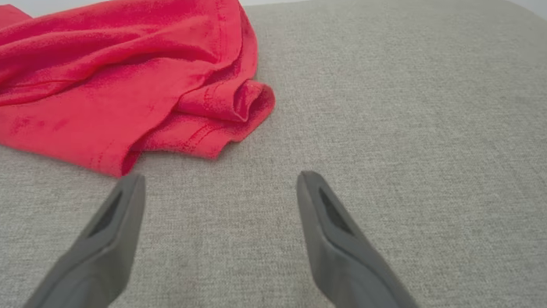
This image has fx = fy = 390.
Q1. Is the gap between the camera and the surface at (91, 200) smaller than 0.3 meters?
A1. yep

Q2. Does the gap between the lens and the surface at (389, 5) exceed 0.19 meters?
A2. yep

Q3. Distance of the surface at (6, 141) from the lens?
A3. approx. 0.207 meters

